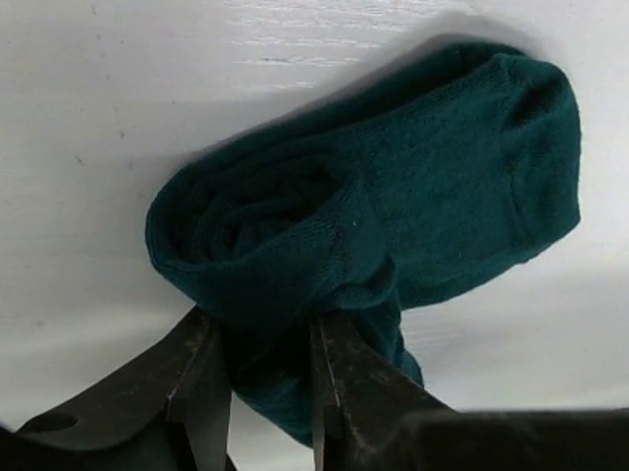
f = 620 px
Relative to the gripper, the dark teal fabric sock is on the right.
